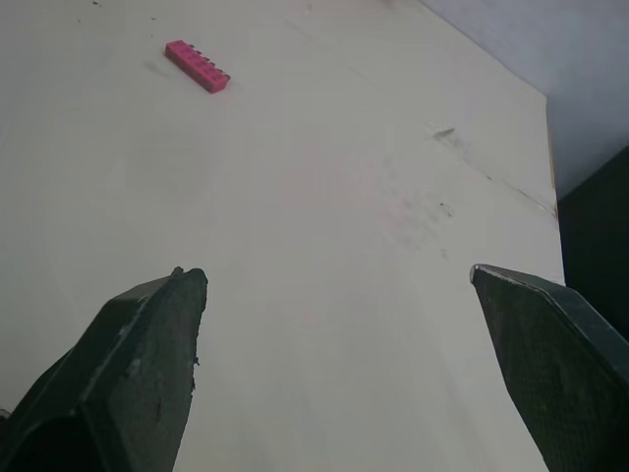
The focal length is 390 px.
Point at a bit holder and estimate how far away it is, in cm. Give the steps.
Position in the image: (197, 65)
Edge pixels: (169, 43), (223, 88)
Span in the image = √((223 - 169)² + (88 - 43)²) = 70 px
Physical span ≈ 4.9 cm
Distance from the camera = focal length · physical span / span in the image = 390 · 4.9 / 70 = 27.3 cm
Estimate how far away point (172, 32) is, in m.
0.281
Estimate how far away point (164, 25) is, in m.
0.283
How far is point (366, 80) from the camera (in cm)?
37.9
